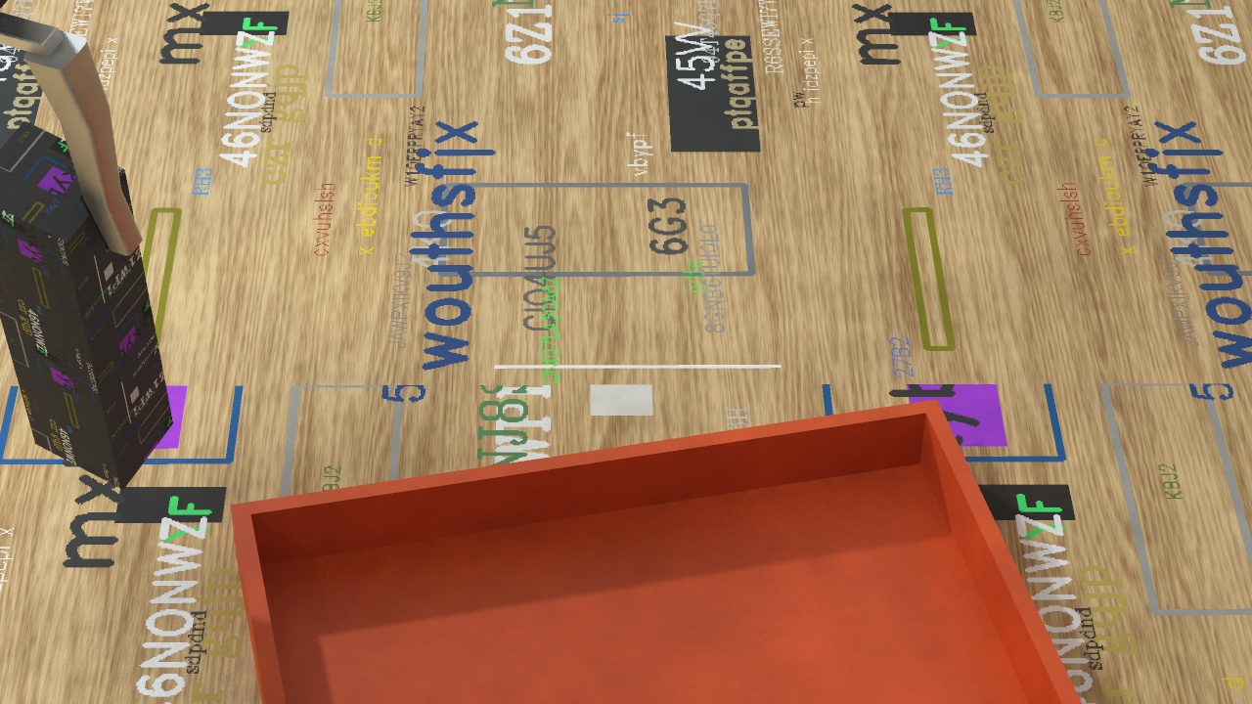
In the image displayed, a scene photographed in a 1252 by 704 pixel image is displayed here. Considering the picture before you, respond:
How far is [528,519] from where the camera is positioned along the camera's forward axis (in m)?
1.189

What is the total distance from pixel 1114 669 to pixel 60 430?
0.443 meters

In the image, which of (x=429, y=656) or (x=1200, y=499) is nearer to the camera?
(x=429, y=656)

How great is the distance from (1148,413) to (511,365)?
296 millimetres

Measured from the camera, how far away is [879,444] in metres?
1.209

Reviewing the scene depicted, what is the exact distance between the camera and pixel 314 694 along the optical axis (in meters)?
1.114

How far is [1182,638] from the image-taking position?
3.769 ft

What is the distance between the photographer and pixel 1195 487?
1.219 meters

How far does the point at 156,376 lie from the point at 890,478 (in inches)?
13.20

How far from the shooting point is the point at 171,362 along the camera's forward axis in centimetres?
127.3

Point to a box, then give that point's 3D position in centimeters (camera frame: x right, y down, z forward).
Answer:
(75, 317), at (-20.1, -1.3, 99.5)

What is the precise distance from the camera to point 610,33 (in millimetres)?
1481

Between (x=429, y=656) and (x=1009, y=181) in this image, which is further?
(x=1009, y=181)

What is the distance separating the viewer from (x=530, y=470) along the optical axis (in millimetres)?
1172

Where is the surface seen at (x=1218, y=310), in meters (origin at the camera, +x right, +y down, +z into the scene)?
(0.285, -0.020, 1.312)

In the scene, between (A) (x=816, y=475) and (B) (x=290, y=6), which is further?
(B) (x=290, y=6)

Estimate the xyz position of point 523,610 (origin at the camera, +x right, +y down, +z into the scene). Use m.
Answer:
(-0.043, 0.109, 1.152)

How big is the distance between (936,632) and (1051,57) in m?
0.438
